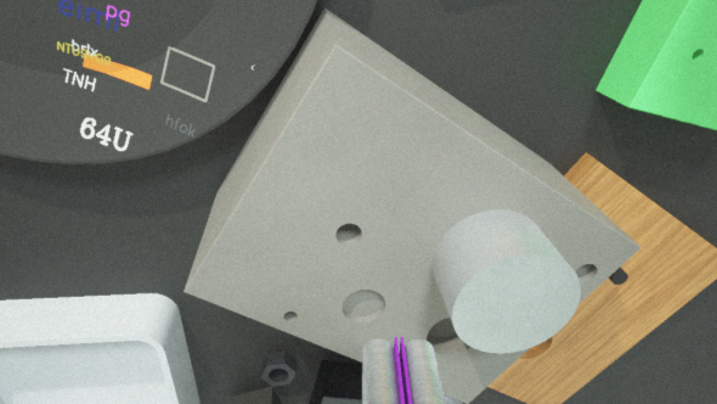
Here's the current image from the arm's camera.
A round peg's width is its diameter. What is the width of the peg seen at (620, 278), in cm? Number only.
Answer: 0.8
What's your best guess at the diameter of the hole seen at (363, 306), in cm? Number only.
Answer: 1.7
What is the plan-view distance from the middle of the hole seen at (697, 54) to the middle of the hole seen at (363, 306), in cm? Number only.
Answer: 16.3
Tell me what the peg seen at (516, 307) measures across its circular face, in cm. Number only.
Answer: 4.2
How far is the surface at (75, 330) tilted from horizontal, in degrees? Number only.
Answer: 90
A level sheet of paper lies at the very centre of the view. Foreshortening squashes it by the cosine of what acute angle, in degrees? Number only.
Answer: 30
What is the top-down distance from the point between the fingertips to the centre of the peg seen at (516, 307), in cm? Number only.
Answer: 4.7
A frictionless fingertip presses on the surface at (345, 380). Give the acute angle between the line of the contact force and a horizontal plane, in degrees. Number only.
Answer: 0
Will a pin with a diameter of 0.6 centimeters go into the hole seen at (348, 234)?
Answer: yes
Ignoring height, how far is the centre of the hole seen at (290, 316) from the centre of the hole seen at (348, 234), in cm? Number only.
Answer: 4.2
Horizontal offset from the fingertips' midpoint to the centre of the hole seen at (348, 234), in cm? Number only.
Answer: 0.6
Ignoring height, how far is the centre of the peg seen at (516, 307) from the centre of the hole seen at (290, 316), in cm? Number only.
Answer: 7.7
